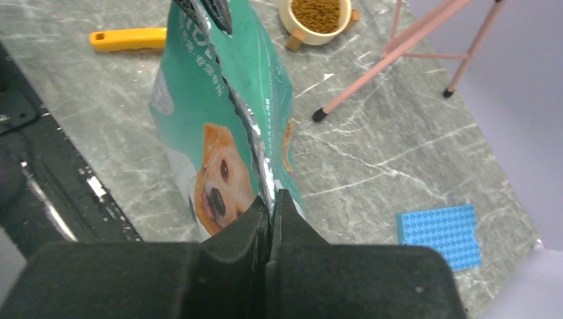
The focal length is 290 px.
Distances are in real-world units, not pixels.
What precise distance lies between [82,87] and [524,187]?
2.984 feet

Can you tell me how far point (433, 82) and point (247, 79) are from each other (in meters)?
0.618

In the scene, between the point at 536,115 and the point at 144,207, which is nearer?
the point at 144,207

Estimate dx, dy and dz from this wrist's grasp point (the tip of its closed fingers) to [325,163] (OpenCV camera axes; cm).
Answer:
(7.7, -0.8, 38.1)

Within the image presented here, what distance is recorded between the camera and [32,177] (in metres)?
0.380

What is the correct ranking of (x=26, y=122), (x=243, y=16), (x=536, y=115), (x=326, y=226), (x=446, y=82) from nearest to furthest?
(x=243, y=16) < (x=26, y=122) < (x=326, y=226) < (x=536, y=115) < (x=446, y=82)

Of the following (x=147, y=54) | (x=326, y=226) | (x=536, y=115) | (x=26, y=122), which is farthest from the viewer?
(x=536, y=115)

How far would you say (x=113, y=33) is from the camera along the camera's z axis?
41.2 centimetres

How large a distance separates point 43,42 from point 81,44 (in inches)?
1.83

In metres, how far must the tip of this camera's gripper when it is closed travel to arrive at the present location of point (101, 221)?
0.366

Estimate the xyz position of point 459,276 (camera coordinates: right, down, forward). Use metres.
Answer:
(0.367, 0.250, 0.605)

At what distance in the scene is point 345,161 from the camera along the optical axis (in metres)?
0.545

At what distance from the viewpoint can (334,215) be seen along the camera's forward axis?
524 mm

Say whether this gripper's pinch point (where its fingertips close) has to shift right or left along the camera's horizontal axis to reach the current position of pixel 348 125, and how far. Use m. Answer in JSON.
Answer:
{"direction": "right", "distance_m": 0.125}

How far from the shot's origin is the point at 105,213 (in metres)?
0.405

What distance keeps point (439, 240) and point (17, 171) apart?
705 millimetres

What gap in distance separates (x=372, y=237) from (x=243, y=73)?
478 millimetres

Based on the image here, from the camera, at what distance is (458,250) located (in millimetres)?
586

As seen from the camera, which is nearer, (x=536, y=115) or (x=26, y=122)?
(x=26, y=122)

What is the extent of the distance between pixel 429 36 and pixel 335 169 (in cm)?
39.8

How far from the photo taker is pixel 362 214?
0.544 meters

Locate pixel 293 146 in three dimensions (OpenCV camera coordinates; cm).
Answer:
(1.3, -2.1, 51.3)

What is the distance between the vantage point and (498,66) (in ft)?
1.892

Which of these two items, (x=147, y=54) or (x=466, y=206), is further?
(x=466, y=206)

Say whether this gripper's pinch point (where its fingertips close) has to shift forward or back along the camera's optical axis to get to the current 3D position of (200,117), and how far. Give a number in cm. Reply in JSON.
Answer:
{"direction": "forward", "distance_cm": 5.1}

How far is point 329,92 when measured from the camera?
0.552 m

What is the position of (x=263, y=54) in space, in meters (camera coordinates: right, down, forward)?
(-0.013, -0.057, 0.160)
